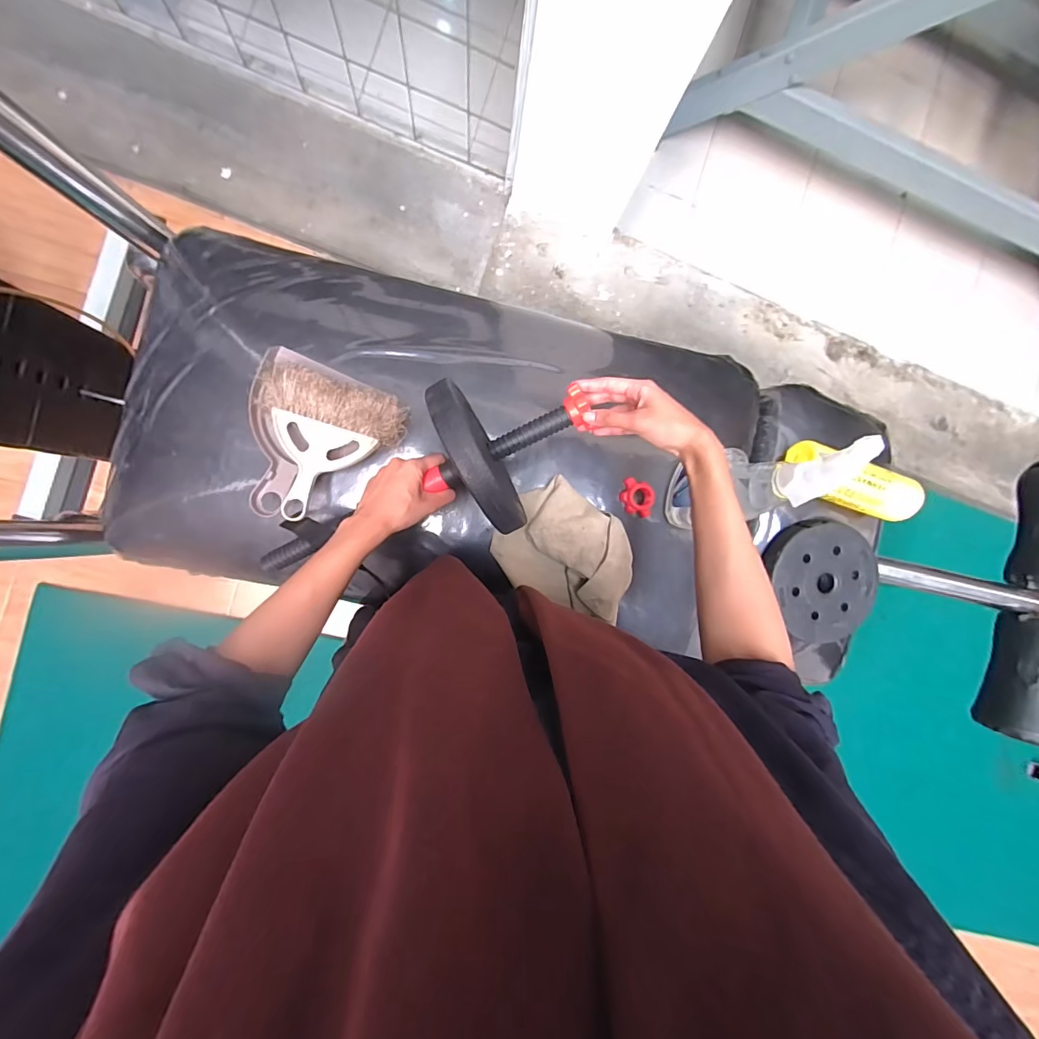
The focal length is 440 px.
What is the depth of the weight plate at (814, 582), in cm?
64.1
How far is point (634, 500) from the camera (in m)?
0.564
